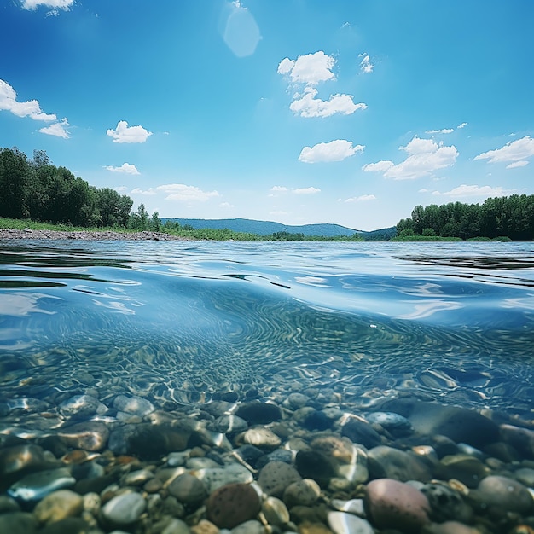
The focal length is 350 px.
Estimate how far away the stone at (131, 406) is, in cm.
64.0
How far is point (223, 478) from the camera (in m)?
0.46
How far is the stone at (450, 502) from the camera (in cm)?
41.2
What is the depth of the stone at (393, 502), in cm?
40.9
